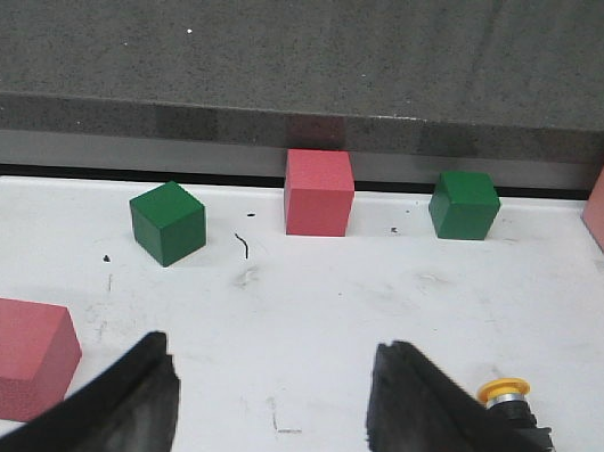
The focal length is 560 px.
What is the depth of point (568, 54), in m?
0.67
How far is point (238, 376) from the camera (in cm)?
43.0
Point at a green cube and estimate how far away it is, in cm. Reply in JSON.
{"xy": [168, 216], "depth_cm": 47.9}
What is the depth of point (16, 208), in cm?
54.0
